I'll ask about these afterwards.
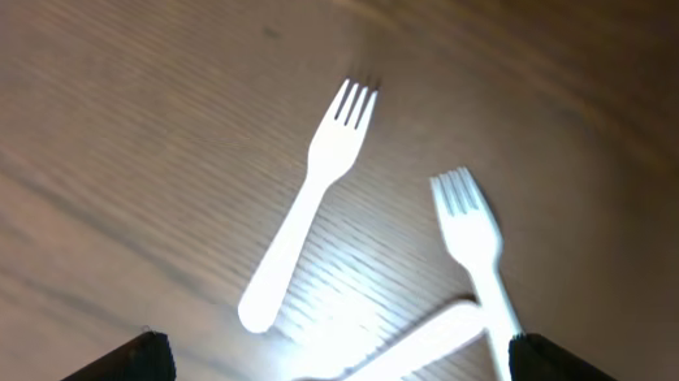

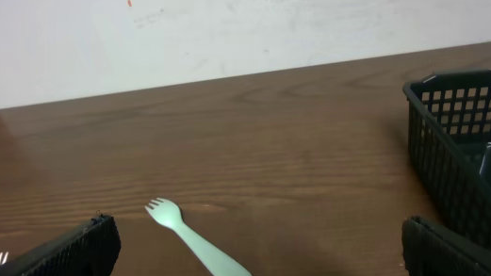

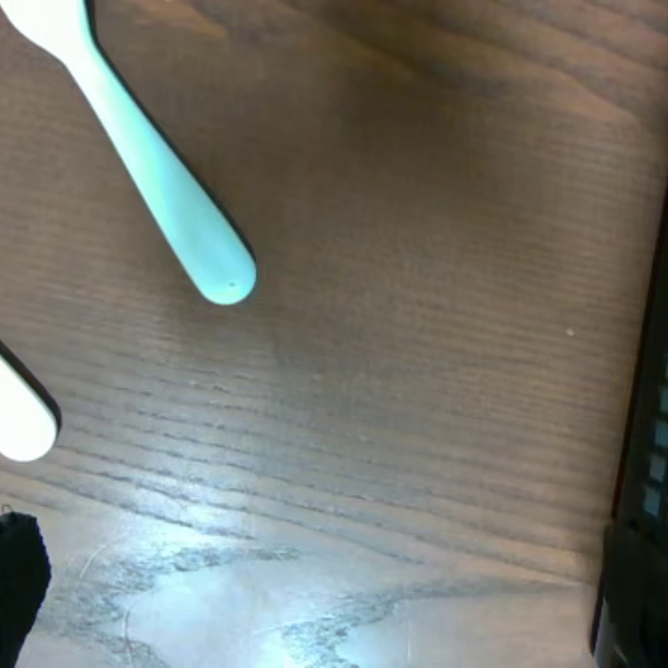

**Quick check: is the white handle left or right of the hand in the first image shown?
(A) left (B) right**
A

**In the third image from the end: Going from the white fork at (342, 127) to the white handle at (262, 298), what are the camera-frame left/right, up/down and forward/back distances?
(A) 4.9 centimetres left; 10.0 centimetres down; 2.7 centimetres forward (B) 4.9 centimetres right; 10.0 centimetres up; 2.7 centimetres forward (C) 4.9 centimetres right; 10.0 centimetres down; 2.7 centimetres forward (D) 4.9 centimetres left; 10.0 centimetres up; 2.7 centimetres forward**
A

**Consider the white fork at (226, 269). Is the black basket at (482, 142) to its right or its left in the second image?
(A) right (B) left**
A

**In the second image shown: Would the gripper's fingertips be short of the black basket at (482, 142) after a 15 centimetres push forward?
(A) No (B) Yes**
B

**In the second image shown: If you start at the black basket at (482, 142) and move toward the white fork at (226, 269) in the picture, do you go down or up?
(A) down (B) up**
A

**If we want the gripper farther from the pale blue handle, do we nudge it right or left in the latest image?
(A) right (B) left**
A

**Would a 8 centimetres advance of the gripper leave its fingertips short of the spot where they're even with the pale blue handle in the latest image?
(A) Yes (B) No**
A

